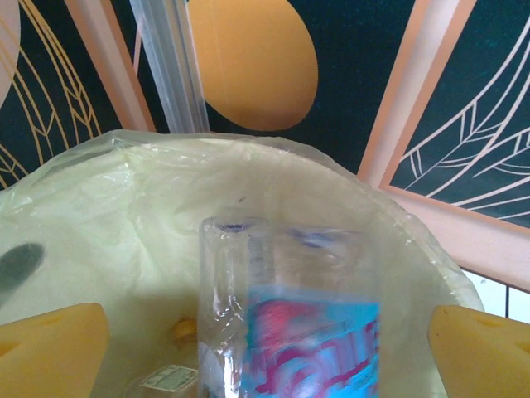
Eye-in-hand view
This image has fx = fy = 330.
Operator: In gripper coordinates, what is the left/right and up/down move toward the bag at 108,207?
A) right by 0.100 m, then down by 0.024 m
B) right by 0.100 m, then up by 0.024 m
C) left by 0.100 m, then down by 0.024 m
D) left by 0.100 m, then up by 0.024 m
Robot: C
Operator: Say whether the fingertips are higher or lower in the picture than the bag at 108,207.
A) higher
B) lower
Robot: B
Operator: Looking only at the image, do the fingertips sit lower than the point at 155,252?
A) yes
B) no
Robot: A
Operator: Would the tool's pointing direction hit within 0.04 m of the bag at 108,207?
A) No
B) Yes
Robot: A
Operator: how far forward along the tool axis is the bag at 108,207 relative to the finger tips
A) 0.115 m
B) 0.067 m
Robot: A
